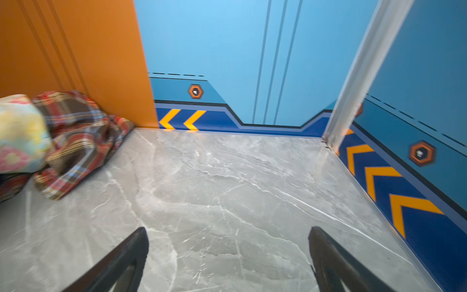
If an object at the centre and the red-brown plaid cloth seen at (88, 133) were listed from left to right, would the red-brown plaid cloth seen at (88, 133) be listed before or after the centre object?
Before
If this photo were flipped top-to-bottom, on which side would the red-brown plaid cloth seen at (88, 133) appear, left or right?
Left
